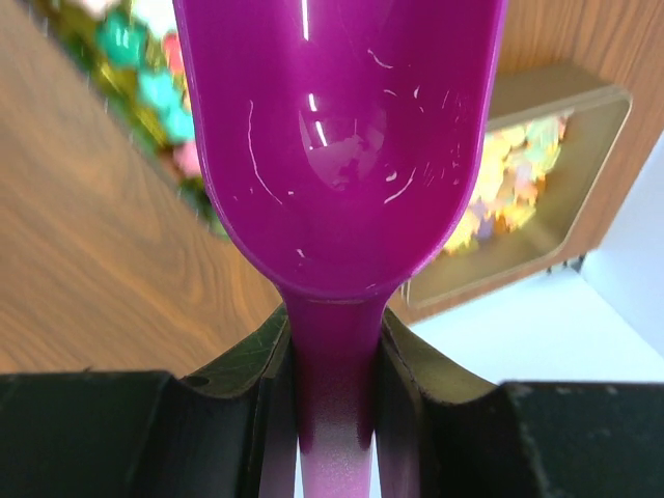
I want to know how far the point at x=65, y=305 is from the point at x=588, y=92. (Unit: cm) Around 42.7 cm.
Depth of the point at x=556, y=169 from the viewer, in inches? Approximately 15.6 in.
